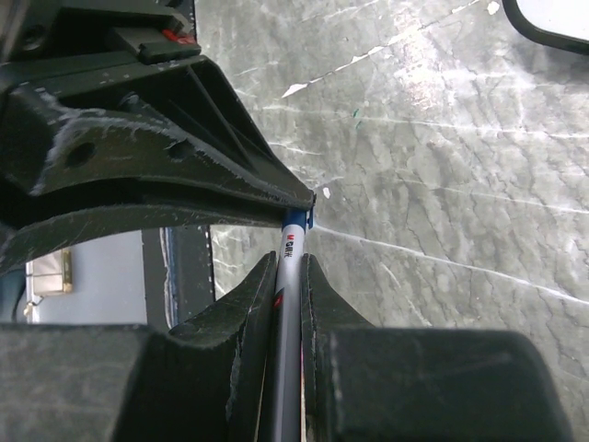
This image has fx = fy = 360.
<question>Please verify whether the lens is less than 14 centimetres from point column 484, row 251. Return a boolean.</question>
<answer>False</answer>
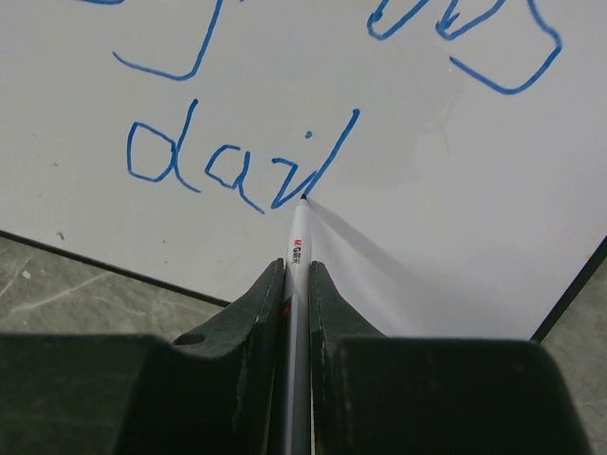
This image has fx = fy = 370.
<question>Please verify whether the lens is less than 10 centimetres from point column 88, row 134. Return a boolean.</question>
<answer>False</answer>
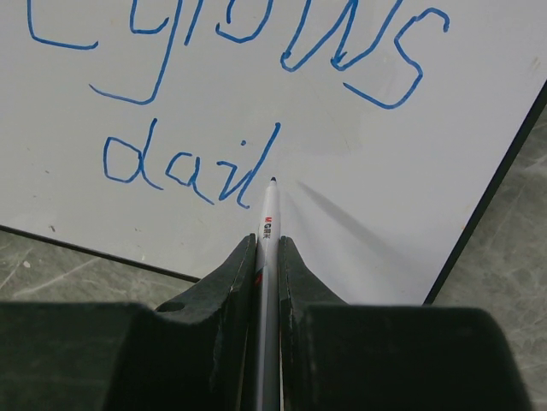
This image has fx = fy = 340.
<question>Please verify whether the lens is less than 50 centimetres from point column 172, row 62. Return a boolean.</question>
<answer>True</answer>
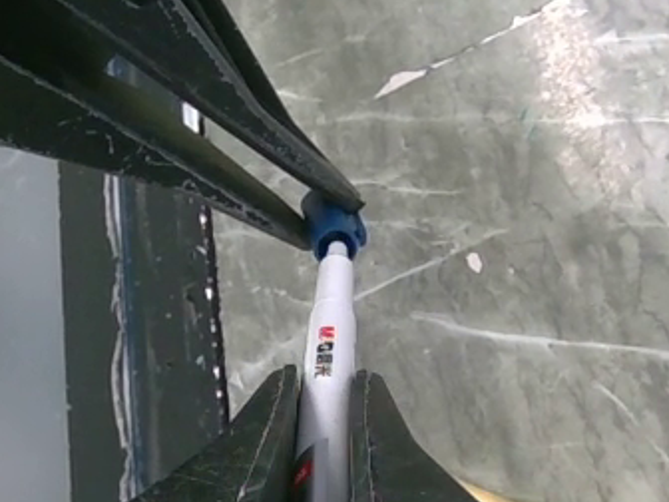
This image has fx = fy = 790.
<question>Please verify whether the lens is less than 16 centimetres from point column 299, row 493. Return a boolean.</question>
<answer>True</answer>
